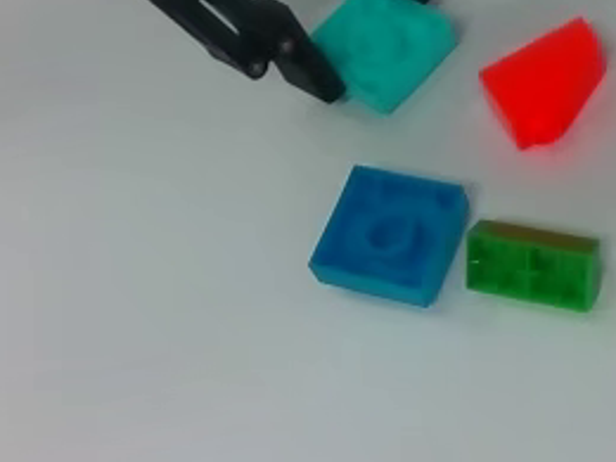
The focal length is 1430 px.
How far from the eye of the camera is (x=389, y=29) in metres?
0.397

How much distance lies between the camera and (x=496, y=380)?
1.123ft

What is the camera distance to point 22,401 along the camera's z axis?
38.3 cm

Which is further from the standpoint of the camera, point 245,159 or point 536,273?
point 245,159

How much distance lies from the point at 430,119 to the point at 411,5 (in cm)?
3.5

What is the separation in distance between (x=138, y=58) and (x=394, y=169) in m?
0.097

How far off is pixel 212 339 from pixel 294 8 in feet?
0.361

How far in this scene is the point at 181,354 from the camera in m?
0.375

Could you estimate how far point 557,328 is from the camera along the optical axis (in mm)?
344

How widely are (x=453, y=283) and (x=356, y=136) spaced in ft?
0.187

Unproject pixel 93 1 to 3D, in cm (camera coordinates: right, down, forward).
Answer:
(-6.7, -7.2, 45.4)

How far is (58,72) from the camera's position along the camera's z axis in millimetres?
443

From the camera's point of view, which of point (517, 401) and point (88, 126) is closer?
point (517, 401)

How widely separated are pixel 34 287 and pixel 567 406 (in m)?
0.153

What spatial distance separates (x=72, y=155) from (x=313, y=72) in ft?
0.273

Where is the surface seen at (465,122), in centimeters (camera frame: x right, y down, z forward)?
(4.2, -2.9, 38.5)

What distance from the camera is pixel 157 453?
0.362 meters

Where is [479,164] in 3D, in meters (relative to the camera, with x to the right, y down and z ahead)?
(0.045, -0.017, 0.376)

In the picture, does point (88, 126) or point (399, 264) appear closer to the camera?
point (399, 264)

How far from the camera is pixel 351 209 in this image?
368mm

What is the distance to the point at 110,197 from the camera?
0.410 metres
